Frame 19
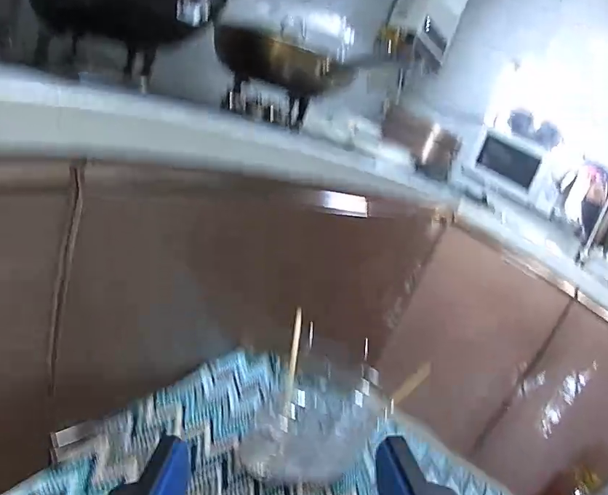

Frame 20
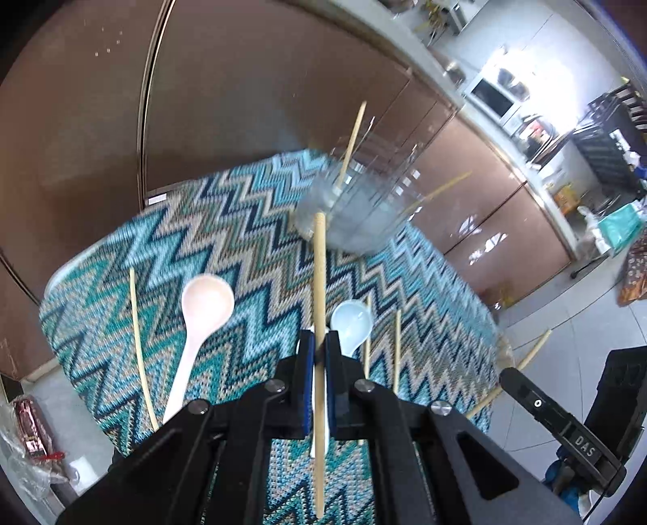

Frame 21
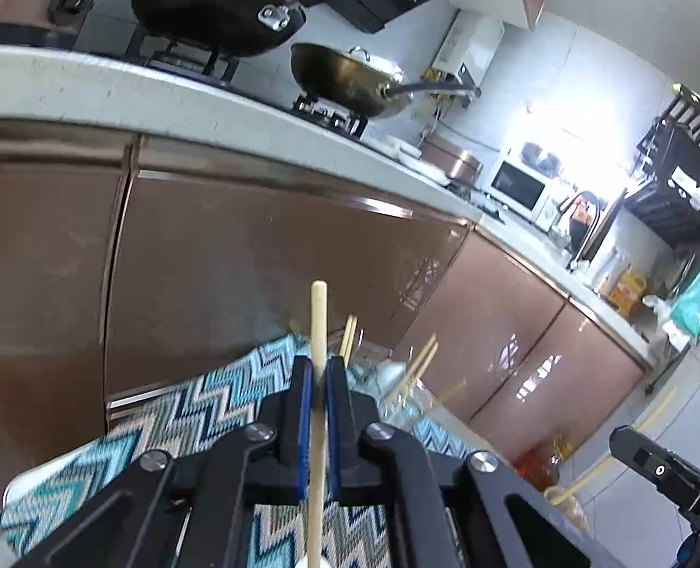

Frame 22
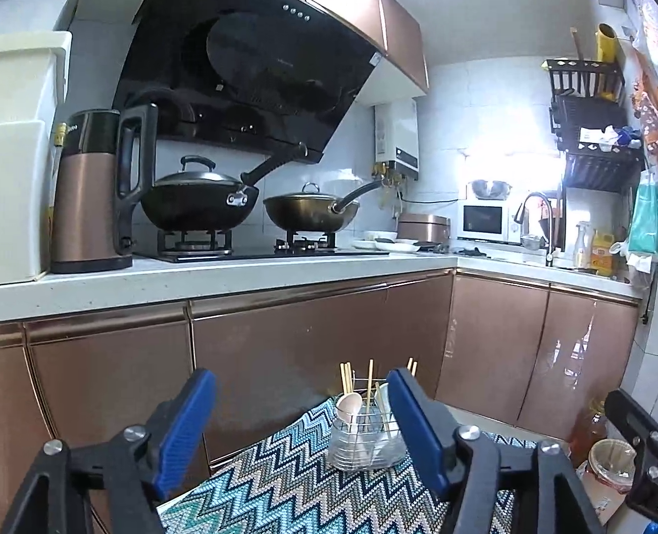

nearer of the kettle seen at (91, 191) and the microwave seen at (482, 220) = the kettle
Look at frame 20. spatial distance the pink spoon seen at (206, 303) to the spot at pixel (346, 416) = 18 cm
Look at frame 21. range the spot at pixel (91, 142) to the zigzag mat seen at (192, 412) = 32 cm
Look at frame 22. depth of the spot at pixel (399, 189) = 196 cm
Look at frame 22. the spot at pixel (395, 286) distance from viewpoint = 89 cm
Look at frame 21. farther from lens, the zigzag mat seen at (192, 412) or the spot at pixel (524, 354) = the spot at pixel (524, 354)
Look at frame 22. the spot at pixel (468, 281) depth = 125 cm
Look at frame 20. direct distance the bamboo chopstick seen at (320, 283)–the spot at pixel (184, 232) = 21 cm
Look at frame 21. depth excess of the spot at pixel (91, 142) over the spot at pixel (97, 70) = 3 cm
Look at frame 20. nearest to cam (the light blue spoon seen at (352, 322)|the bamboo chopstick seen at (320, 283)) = the bamboo chopstick
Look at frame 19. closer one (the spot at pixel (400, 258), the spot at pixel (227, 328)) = the spot at pixel (227, 328)
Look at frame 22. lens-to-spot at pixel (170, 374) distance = 41 cm
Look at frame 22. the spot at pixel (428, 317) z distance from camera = 111 cm
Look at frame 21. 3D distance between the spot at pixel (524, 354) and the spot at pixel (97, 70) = 134 cm
